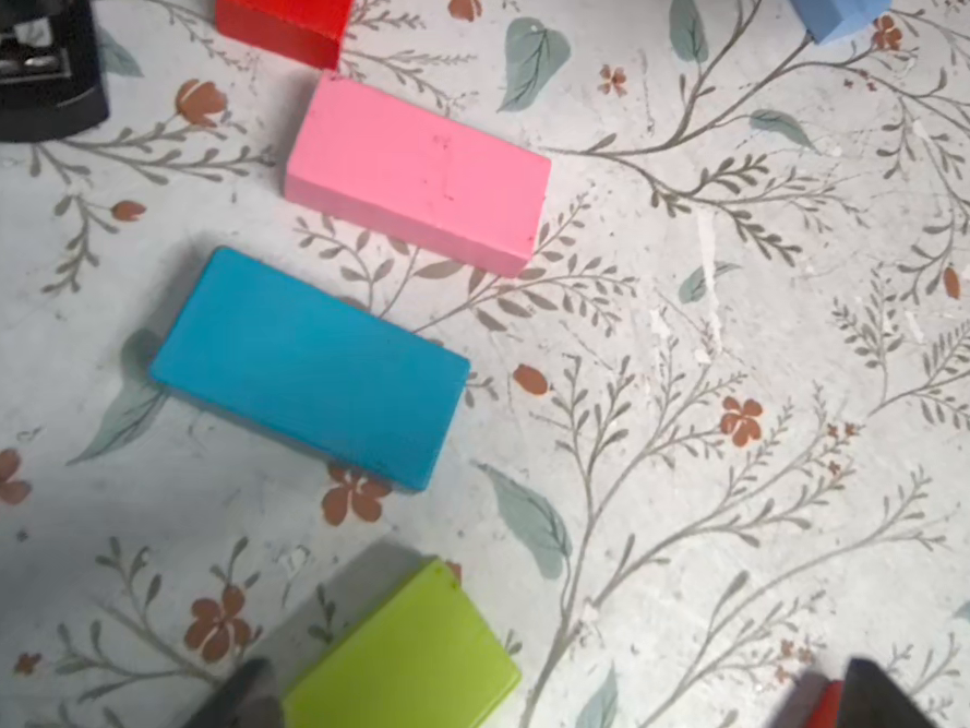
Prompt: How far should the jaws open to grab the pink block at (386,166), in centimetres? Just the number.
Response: 3.0

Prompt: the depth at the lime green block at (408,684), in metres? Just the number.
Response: 0.143

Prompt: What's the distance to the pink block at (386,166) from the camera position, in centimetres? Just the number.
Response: 17.4

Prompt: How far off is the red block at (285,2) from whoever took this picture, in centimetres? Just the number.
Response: 17.7

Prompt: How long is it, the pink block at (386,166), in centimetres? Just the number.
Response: 5.9

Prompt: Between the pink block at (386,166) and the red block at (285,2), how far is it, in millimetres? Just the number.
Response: 45

